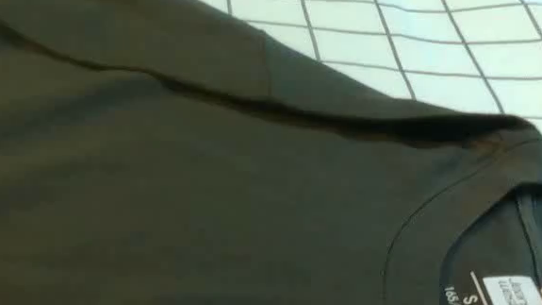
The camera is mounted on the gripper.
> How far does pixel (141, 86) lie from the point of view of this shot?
It's 16.5 inches away.
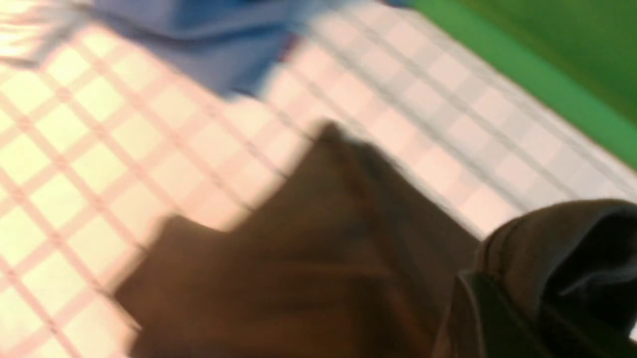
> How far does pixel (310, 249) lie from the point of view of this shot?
It's 13.6 inches away.
